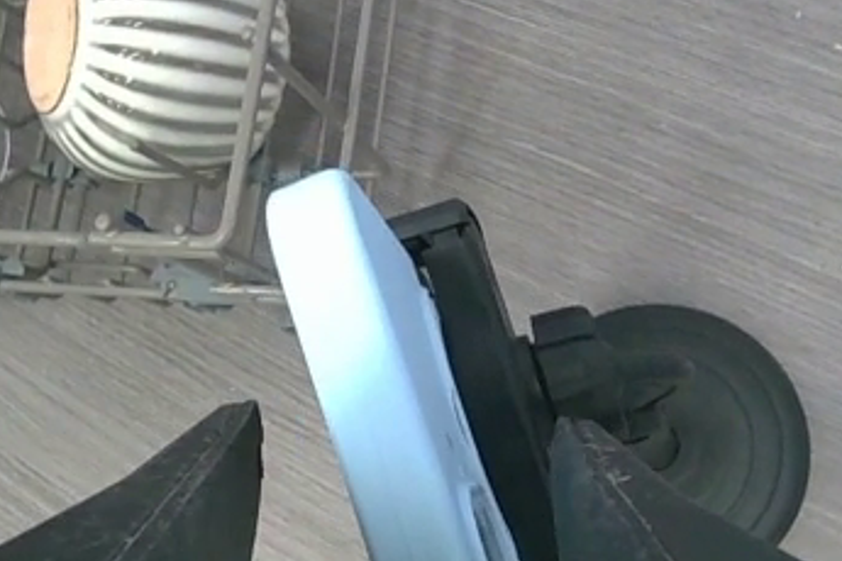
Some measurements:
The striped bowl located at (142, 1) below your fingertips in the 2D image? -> no
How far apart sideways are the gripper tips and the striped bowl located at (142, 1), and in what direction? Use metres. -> left: 0.091 m
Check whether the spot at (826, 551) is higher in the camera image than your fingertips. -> no
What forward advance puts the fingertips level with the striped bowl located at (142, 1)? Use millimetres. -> 202 mm
